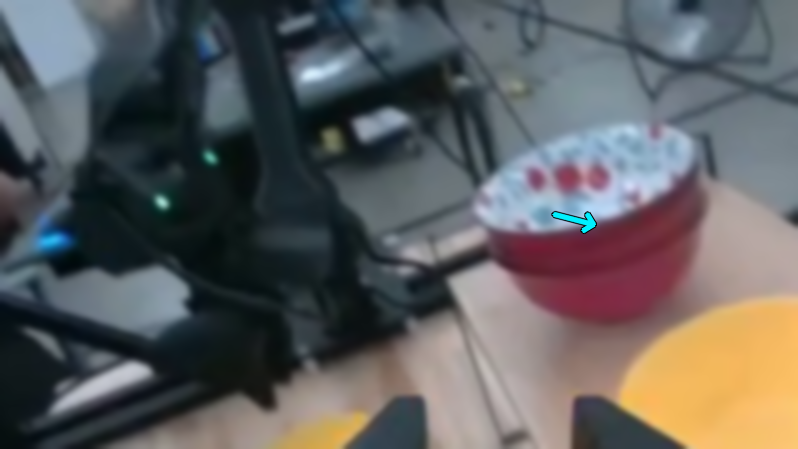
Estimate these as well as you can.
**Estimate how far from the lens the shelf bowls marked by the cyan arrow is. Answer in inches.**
15.4

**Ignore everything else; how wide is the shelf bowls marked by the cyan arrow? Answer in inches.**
4.3

